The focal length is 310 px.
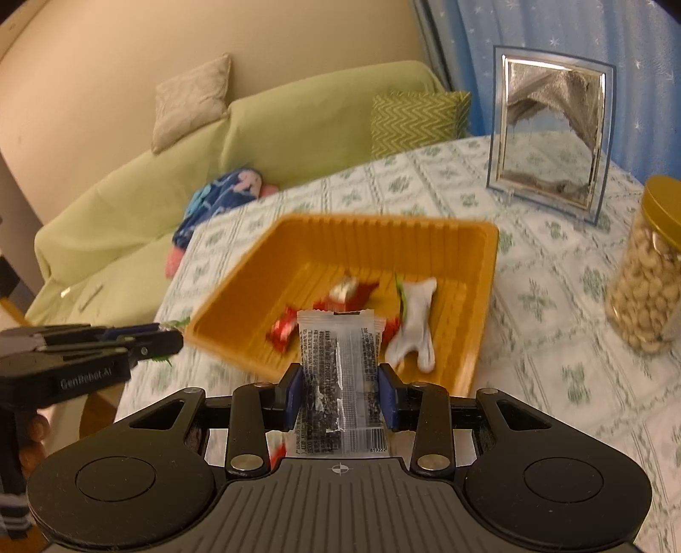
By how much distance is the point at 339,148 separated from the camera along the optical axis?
125.7cm

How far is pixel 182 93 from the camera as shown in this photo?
1.169 m

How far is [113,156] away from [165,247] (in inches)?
28.43

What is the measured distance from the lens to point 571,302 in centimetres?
26.1

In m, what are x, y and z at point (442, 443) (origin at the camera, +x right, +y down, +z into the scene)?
(0.023, 0.034, 0.064)

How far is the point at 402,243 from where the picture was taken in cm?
33.8

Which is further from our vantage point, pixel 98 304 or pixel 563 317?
pixel 98 304

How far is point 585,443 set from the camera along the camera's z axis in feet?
0.170

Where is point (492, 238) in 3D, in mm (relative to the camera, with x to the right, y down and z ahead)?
(140, -51, 268)

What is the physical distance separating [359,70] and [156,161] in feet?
3.420

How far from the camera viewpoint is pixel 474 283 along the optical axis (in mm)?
269

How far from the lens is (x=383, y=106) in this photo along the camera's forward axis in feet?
3.361

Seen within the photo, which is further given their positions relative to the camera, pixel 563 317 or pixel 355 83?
pixel 355 83

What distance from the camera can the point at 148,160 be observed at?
1.291 m

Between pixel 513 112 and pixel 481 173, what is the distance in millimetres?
145

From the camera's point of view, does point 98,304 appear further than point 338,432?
Yes

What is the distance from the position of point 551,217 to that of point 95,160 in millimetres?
2147
